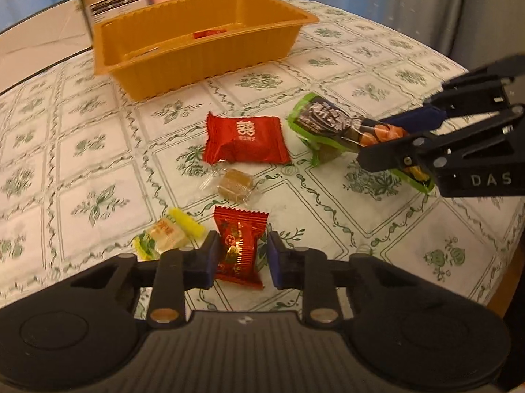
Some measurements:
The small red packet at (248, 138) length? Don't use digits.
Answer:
six centimetres
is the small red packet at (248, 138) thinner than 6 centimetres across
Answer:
yes
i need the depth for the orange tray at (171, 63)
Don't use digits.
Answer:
twenty-seven centimetres
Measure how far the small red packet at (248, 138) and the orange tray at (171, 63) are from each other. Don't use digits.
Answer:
fourteen centimetres
